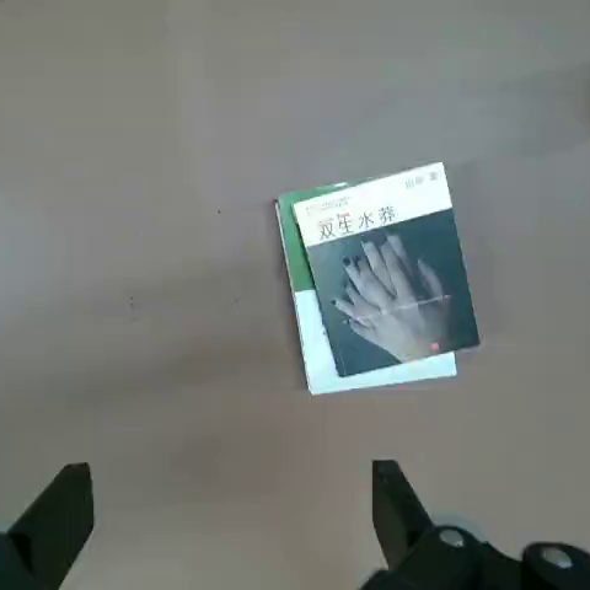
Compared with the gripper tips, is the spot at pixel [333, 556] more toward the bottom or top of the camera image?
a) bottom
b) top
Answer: a
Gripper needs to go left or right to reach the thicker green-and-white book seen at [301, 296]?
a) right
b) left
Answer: a
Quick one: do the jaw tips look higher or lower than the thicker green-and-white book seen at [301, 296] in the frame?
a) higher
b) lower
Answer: b
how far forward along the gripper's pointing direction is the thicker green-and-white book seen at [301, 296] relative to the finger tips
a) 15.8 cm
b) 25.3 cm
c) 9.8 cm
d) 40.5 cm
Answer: d
